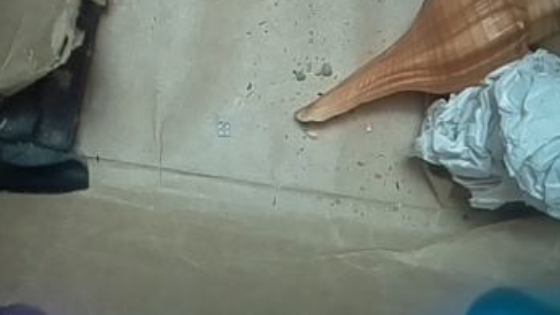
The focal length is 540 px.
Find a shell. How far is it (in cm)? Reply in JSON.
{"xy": [489, 8], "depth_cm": 13.3}
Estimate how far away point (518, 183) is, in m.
0.13
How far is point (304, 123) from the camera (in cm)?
15.4
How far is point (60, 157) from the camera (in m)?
0.15
